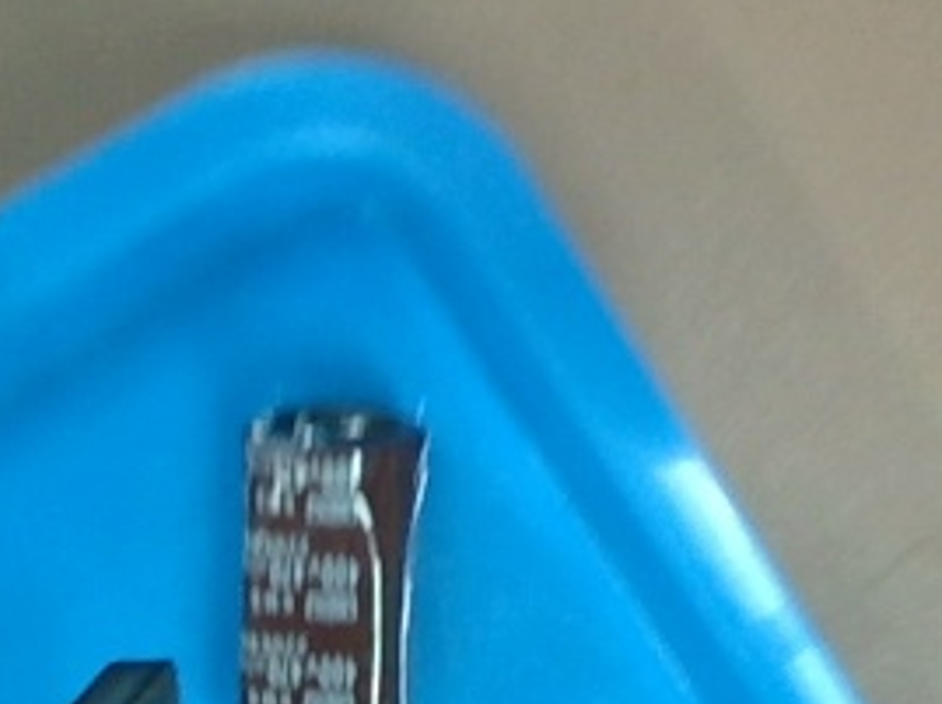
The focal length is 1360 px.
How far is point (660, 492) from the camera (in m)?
0.218
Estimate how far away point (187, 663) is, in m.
0.232
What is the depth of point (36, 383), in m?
0.220
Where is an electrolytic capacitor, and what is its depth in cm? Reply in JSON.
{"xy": [334, 611], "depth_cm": 21.6}
